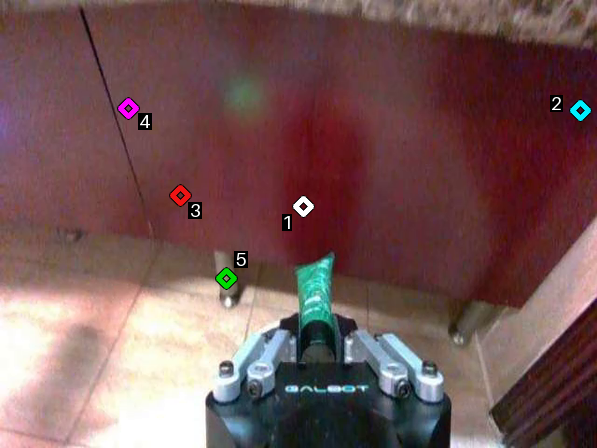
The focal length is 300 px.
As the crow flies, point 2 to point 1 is 40 centimetres.
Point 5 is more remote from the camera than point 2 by 35 centimetres.
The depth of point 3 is 57 centimetres.
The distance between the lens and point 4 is 48 centimetres.
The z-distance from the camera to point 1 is 54 centimetres.
